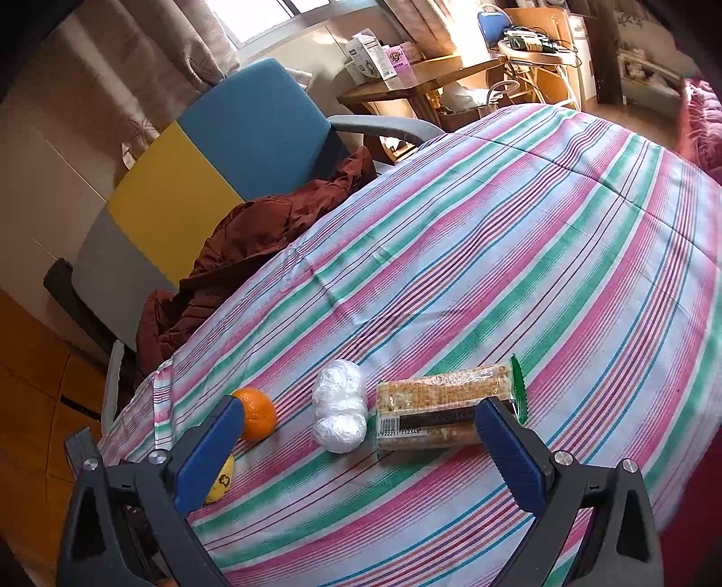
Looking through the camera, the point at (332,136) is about 75cm away.
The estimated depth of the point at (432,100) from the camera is 73cm.
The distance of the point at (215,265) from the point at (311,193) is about 23cm.
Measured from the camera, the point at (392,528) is 15cm away.
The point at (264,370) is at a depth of 28cm.
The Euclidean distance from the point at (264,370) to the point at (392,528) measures 20cm.
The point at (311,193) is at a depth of 49cm.
